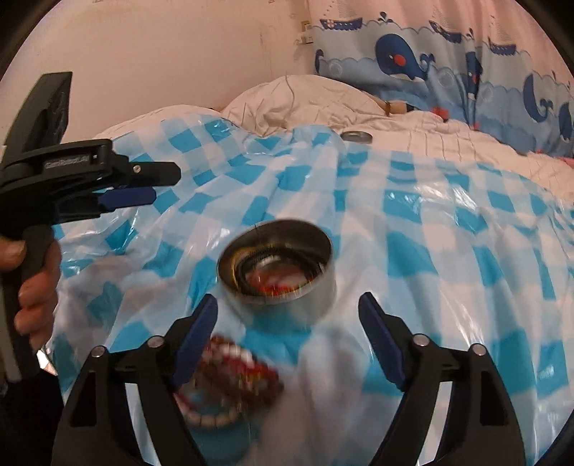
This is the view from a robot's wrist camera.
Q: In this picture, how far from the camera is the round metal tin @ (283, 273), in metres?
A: Maybe 0.213 metres.
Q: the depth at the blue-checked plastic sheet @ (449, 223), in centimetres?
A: About 24.1 centimetres from the camera.
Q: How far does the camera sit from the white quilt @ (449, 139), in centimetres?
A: The camera is 50.9 centimetres from the white quilt @ (449, 139).
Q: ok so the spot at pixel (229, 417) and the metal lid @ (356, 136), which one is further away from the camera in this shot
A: The more distant is the metal lid @ (356, 136).
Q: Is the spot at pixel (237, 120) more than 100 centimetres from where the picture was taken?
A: No.
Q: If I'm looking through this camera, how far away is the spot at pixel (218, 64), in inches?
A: I'd estimate 29.2 inches.
